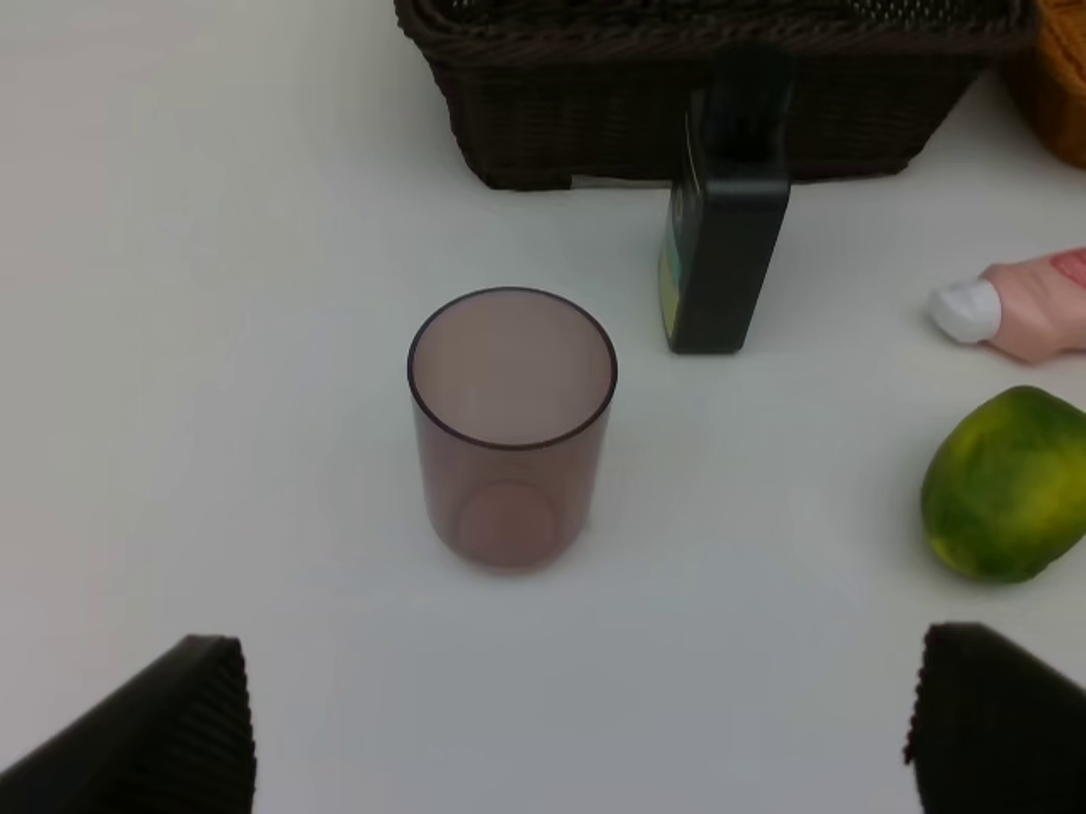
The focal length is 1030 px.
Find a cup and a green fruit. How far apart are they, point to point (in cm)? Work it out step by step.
Cup: at (511, 426), depth ≈ 40.5 cm
Green fruit: at (1010, 484), depth ≈ 39.5 cm
Offset in the image plane ≈ 19.2 cm
Depth offset = 40.5 - 39.5 = 1.0 cm
Total distance = sqrt(offset in the image plane^2 + depth offset^2) = sqrt(19.2^2 + 1.0^2) = 19.2 cm
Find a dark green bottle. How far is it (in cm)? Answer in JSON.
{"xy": [730, 223], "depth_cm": 42.9}
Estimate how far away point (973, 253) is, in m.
0.566
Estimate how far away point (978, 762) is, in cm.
10.7
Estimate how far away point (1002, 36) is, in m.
0.503
